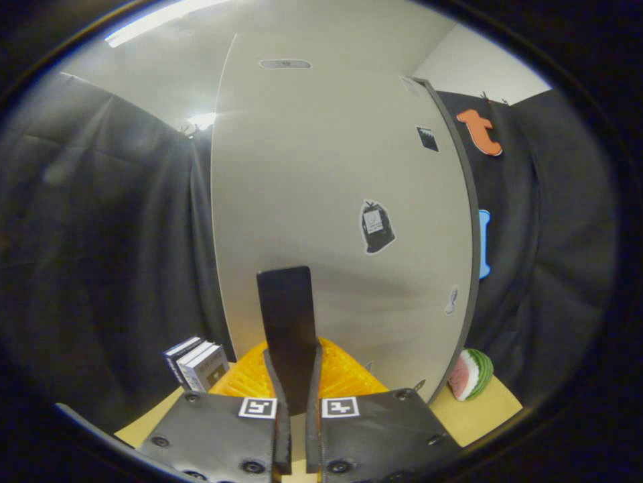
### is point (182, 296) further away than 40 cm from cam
yes

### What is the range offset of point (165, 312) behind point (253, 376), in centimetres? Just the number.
61.9

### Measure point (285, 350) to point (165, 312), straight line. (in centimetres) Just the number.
90.2

